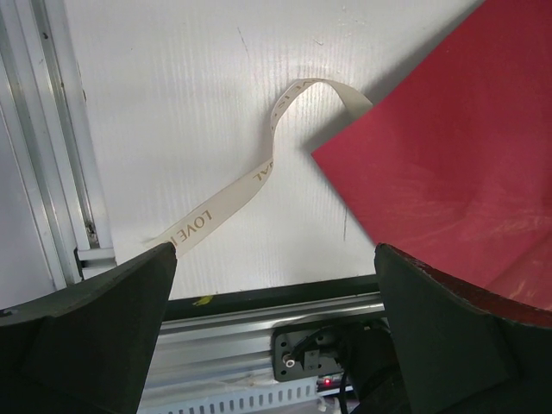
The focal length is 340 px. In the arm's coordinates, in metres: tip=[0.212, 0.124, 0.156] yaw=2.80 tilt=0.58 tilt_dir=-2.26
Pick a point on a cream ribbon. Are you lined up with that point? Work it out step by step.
Cream ribbon: pixel (202, 222)
Going straight down, the gripper lands at: (239, 174)
Offset right in the picture ≈ -0.033 m
Offset up in the picture ≈ -0.038 m
Picture right, in the arm's axes = (cos(yaw), sin(yaw)) = (cos(2.80), sin(2.80)) = (-0.942, 0.335)
Picture up, in the arm's axes = (-sin(yaw), cos(yaw)) = (-0.335, -0.942)
Move = offset right * picture right + offset up * picture up = -0.033 * (-0.942, 0.335) + (-0.038) * (-0.335, -0.942) = (0.044, 0.025) m
Goal = tip + move = (0.212, 0.124) + (0.044, 0.025) = (0.256, 0.149) m
Length of the move = sqrt(0.044^2 + 0.025^2) = 0.051 m
Lined up (within 0.02 m)? 0.051 >= 0.02, so no
